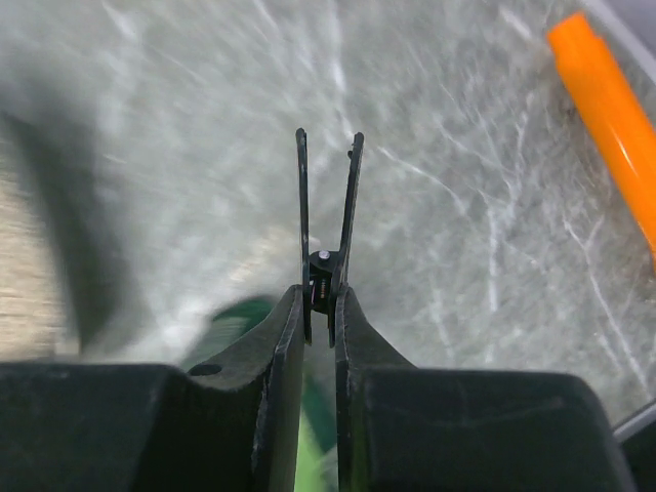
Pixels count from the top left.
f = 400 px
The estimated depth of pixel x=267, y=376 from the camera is 7.1 cm.
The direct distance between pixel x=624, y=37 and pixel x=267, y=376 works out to 35.0 cm.
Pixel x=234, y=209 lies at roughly 33.6 cm from the camera.
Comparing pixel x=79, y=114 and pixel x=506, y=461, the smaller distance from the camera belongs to pixel x=506, y=461.
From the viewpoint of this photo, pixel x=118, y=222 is 34.9 cm away.
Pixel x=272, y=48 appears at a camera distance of 31.4 cm.
